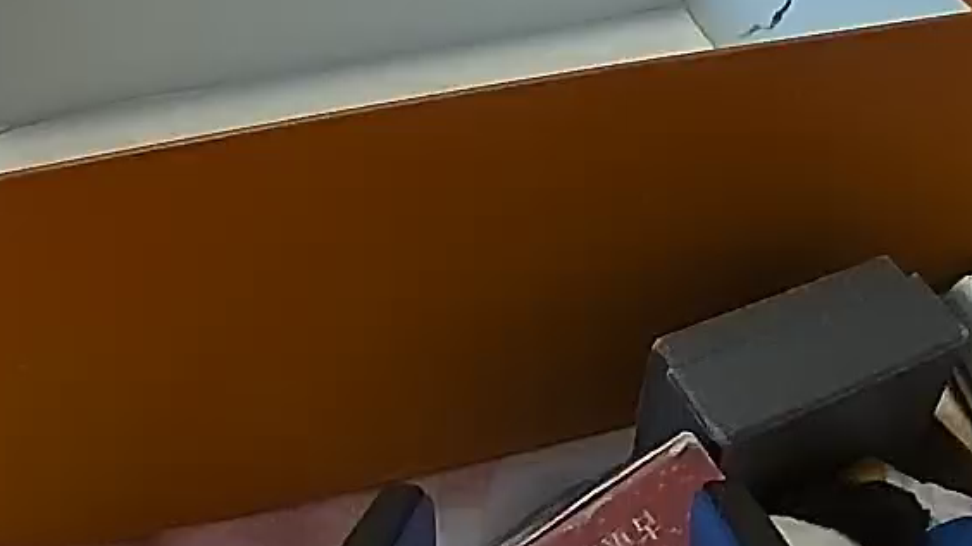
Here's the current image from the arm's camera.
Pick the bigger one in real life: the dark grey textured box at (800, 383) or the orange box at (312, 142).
the orange box
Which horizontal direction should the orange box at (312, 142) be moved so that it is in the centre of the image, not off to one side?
right
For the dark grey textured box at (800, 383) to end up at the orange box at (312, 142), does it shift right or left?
left
